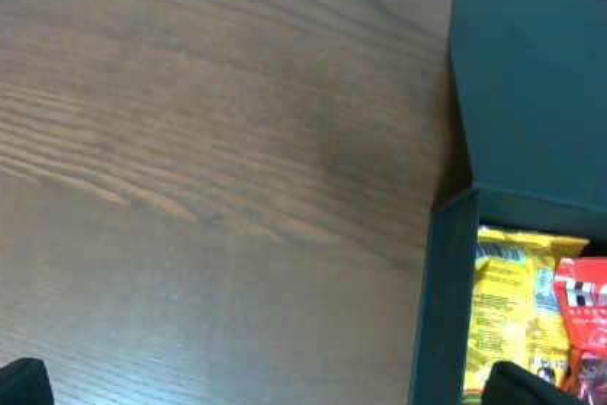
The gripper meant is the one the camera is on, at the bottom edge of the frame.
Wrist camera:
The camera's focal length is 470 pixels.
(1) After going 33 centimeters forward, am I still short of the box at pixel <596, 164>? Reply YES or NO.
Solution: NO
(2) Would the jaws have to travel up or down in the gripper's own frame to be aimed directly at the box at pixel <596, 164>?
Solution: The gripper should go down.
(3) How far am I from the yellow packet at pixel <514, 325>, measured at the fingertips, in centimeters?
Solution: About 30.1 centimeters straight-line.
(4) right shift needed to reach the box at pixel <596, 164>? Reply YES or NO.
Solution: YES
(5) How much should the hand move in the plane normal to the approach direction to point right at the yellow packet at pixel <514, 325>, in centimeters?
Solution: It's 17.9 centimeters right and 14.3 centimeters down.
